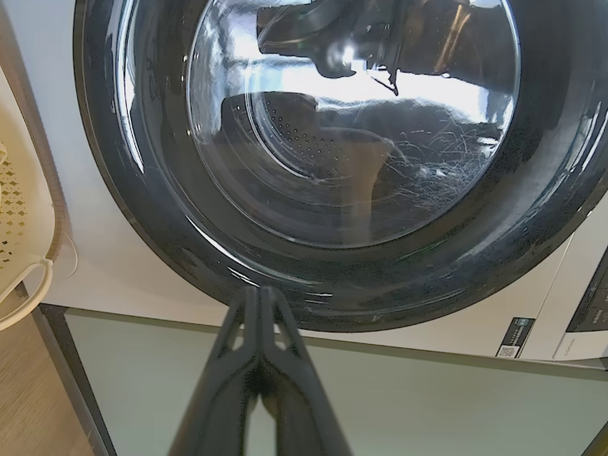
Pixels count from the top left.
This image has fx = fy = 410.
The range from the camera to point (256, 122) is 0.434 m.
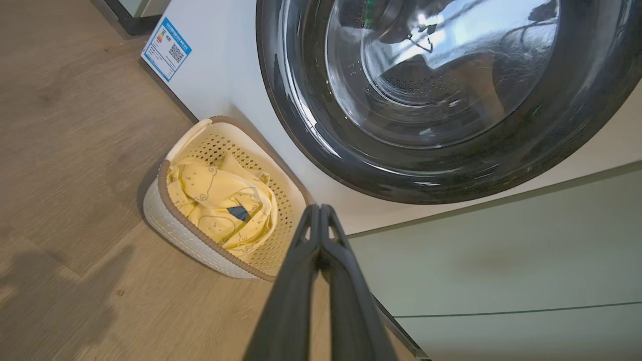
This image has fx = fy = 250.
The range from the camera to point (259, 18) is 0.357 m.
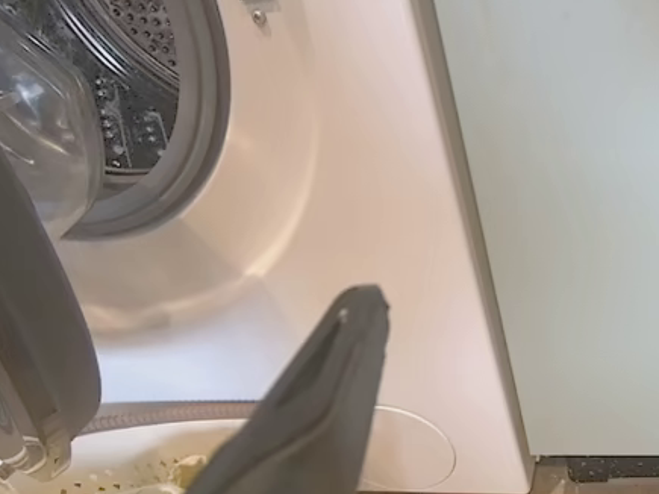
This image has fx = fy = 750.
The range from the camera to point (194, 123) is 0.533 m.
